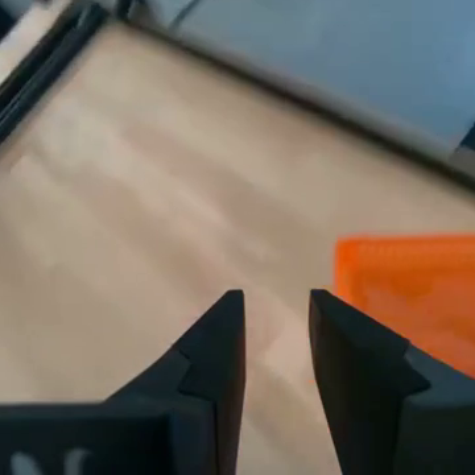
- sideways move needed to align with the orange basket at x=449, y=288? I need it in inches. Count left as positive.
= -6.7
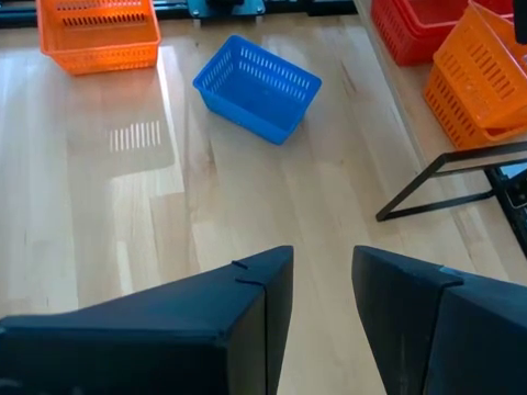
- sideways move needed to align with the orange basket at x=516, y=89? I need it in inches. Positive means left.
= -7.7
